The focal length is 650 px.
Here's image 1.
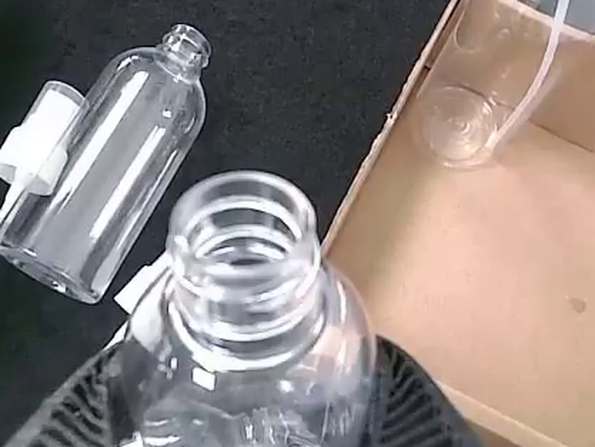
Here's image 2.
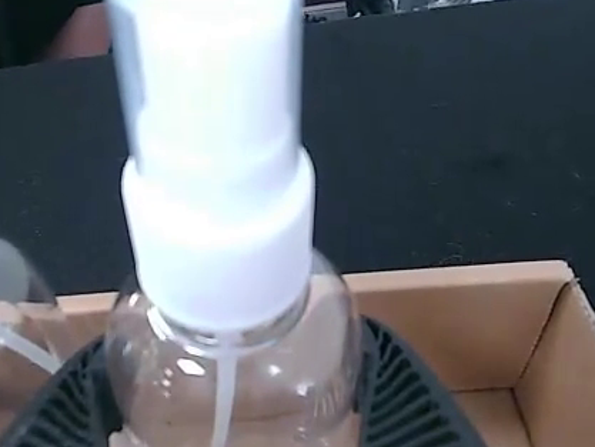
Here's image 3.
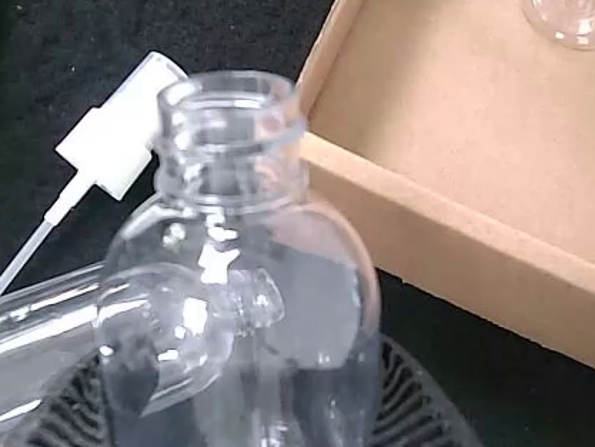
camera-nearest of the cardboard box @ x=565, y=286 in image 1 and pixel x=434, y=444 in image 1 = pixel x=434, y=444 in image 1
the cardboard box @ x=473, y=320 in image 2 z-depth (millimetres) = 166
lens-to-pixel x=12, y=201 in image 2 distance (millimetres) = 247
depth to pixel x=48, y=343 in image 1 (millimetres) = 231
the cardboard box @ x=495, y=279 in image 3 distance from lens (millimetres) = 162
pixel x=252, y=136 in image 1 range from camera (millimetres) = 270
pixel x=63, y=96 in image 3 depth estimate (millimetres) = 199
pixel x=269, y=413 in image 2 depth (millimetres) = 105
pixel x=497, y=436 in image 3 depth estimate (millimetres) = 189
